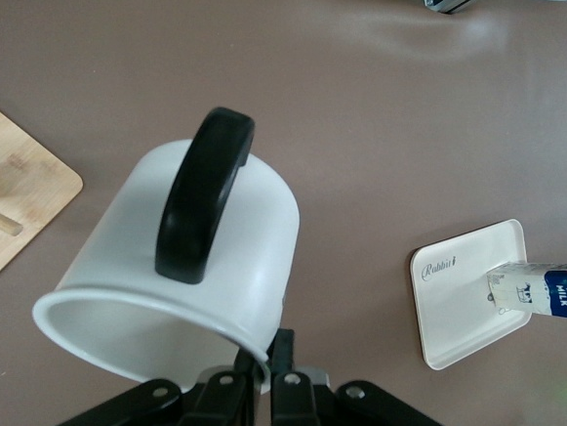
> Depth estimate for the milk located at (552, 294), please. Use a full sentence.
The depth of the milk located at (552, 294) is 0.612 m.
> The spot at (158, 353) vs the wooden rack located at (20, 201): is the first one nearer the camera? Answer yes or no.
yes
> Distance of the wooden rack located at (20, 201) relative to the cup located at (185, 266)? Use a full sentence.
Between the cup located at (185, 266) and the wooden rack located at (20, 201), the distance is 0.382 m.
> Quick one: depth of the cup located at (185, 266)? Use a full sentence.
The distance from the camera to the cup located at (185, 266) comes out to 0.116 m.
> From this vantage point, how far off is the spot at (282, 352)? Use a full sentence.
The distance from the camera to the spot at (282, 352) comes out to 0.138 m.
